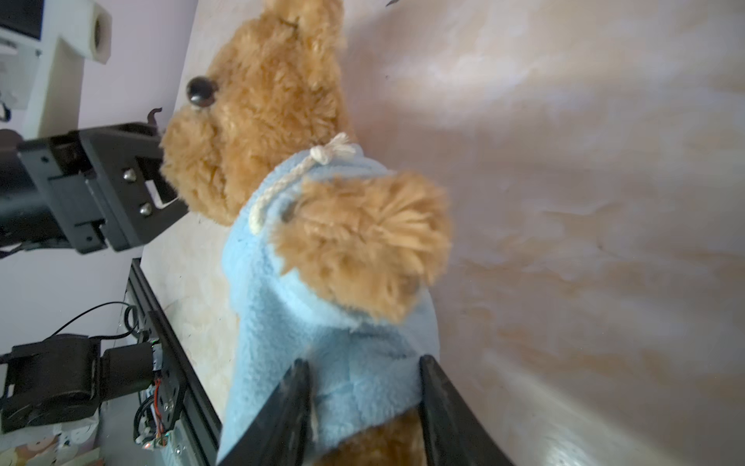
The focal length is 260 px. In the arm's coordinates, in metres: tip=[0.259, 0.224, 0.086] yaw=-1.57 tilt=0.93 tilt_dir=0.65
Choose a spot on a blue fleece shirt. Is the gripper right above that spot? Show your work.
Blue fleece shirt: pixel (350, 390)
Spot straight below the gripper: (358, 370)
Offset right in the image ≈ 0.008 m, after correcting for the viewing angle (in raw pixels, the point is left of the landing spot)
Offset up in the image ≈ -0.001 m
Image right, in the arm's axes = (cos(yaw), sin(yaw)) = (cos(-1.57), sin(-1.57)) = (0.001, -1.000)
Image up, in the arm's axes = (-sin(yaw), cos(yaw)) = (1.000, 0.001)
Move = offset right * image right + offset up * image up = 0.008 * (0.001, -1.000) + (-0.001) * (1.000, 0.001) = (-0.001, -0.008) m
New position = tip + move = (0.259, 0.224) + (-0.001, -0.008) = (0.258, 0.216) m
Distance to move = sqrt((-0.001)^2 + (-0.008)^2) = 0.008 m
Lined up (within 0.02 m)? 0.008 < 0.02, so yes
